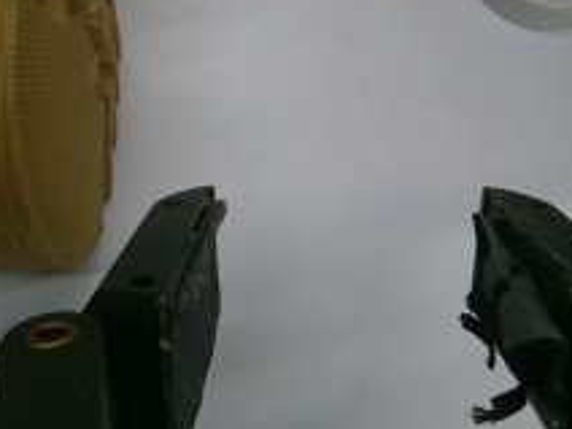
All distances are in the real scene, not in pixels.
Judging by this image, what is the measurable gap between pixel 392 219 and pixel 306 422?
0.066 meters

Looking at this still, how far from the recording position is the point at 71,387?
0.061 m

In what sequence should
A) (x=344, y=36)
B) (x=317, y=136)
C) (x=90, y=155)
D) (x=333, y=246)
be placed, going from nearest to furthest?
(x=90, y=155)
(x=333, y=246)
(x=317, y=136)
(x=344, y=36)

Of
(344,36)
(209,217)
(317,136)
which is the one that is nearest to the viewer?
(209,217)

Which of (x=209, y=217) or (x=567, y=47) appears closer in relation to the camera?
(x=209, y=217)

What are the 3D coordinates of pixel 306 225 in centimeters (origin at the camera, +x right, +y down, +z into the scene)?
(0.6, 0.3, 17.2)

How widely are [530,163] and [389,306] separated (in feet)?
0.249

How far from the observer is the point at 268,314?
0.157 meters

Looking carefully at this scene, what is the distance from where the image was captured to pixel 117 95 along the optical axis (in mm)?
184

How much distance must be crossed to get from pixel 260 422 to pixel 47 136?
82 millimetres

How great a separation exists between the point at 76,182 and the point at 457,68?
0.146m

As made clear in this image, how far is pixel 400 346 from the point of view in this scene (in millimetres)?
156

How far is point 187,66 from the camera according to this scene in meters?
0.200

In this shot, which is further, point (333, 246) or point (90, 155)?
point (333, 246)

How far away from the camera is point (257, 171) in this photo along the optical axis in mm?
180

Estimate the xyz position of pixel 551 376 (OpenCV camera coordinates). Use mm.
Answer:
(36, 22, 78)

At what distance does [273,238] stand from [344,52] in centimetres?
8.3

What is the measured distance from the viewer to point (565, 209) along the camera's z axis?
0.612ft

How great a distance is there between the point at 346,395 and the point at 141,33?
0.460 feet

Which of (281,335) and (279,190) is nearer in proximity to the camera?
(281,335)

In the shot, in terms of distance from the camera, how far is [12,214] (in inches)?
4.21

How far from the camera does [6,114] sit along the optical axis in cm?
9.6

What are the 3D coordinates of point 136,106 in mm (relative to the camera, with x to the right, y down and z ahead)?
(-48, -35, 189)
